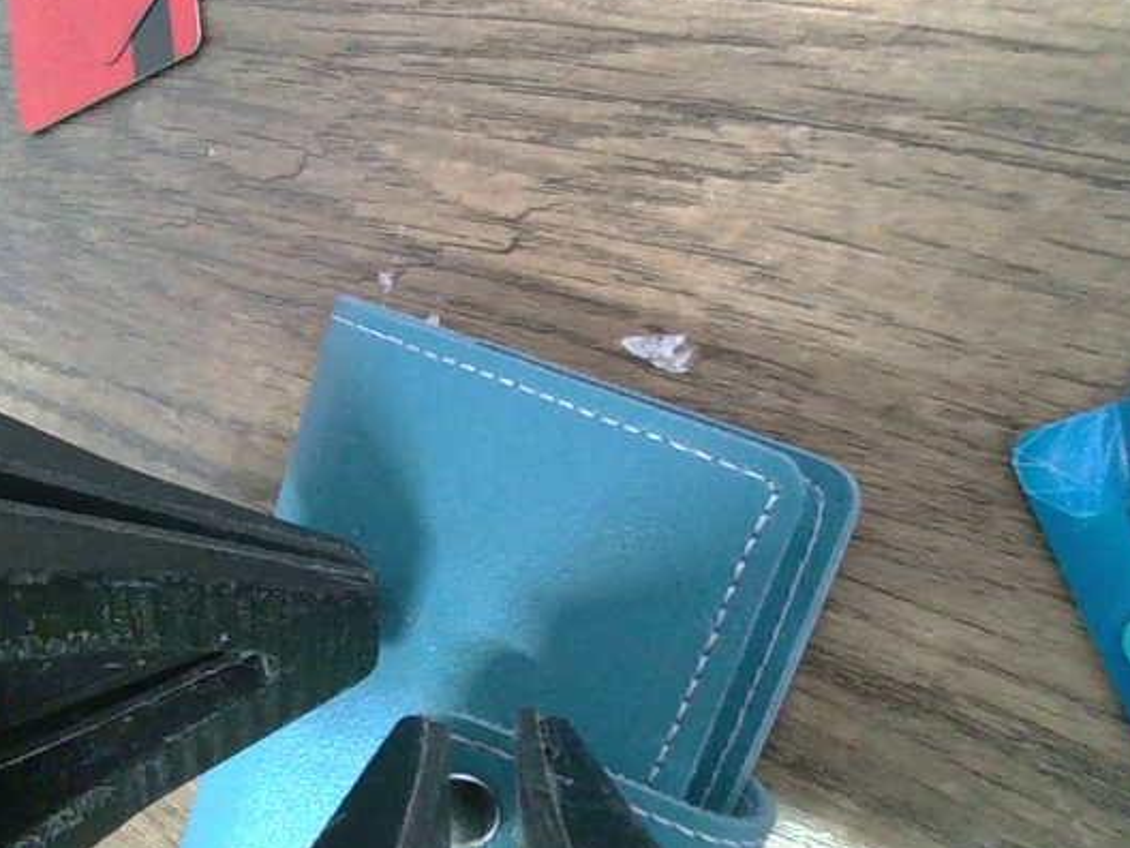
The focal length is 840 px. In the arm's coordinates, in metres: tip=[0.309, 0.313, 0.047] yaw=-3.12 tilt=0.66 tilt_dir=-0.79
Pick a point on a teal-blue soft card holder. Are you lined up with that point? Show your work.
Teal-blue soft card holder: pixel (596, 555)
Going straight down, the gripper lands at: (480, 766)
Error right in the picture ≈ 0.010 m
Error up in the picture ≈ 0.024 m
Picture right, in the arm's axes = (cos(yaw), sin(yaw)) = (cos(-3.12), sin(-3.12)) = (-1.000, -0.022)
Picture up, in the arm's axes = (-sin(yaw), cos(yaw)) = (0.022, -1.000)
Move = error right × picture right + error up × picture up = 0.010 × (-1.000, -0.022) + 0.024 × (0.022, -1.000) = (-0.009, -0.024) m
New position = tip + move = (0.309, 0.313) + (-0.009, -0.024) = (0.300, 0.289) m
Distance to move = √((-0.009)² + (-0.024)²) = 0.026 m
Lined up (within 0.02 m)? 0.026 ≥ 0.02, so no
